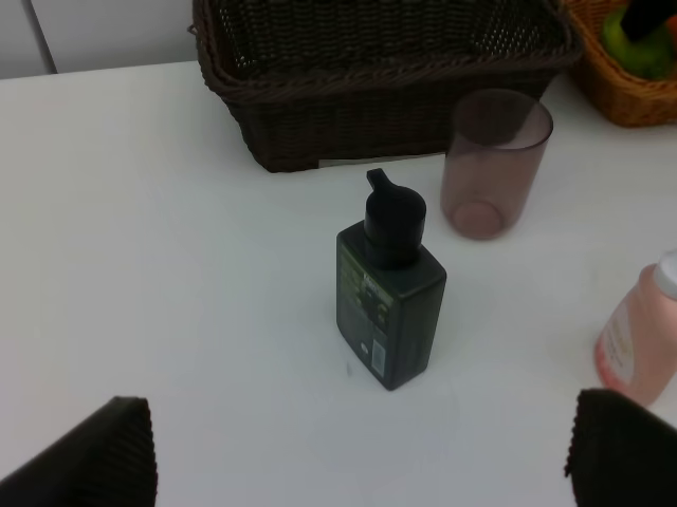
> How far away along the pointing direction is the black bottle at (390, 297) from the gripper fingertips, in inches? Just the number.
7.9
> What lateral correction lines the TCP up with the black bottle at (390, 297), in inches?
0.9 right
